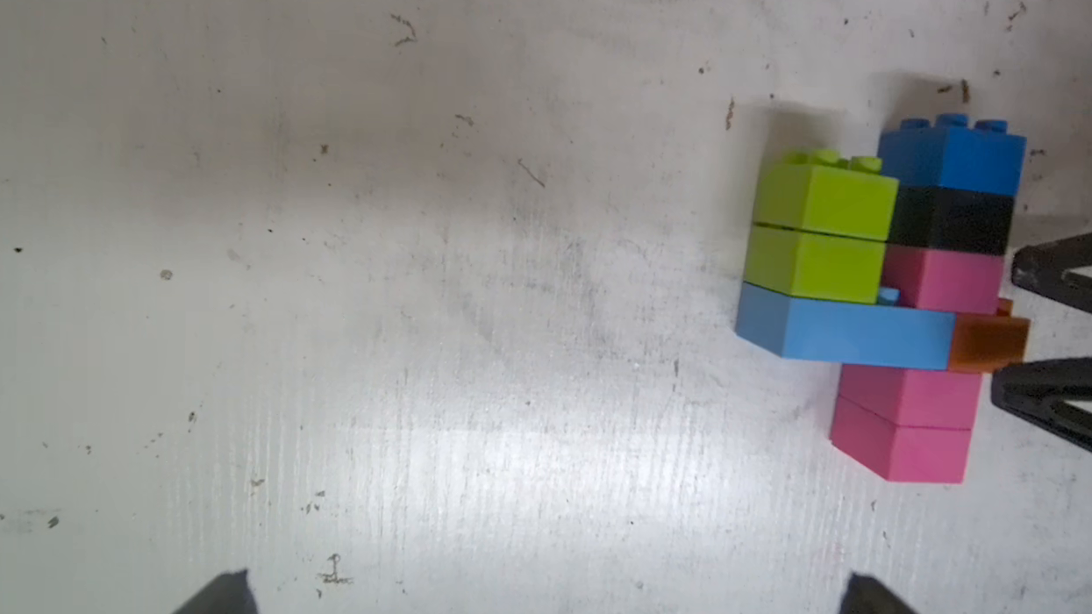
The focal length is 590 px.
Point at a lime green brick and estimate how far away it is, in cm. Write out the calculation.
Pixel: (827, 193)
Endpoints: (821, 232), (832, 151)
Apparent size = √((832 − 821)² + (232 − 151)²) = 82 px
Physical size ≈ 2.6 cm
Depth = focal length × physical size ÷ apparent size = 590 × 2.6 ÷ 82 = 18.7 cm
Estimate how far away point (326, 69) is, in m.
0.18
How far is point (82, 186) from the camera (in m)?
0.18
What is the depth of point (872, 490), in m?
0.24
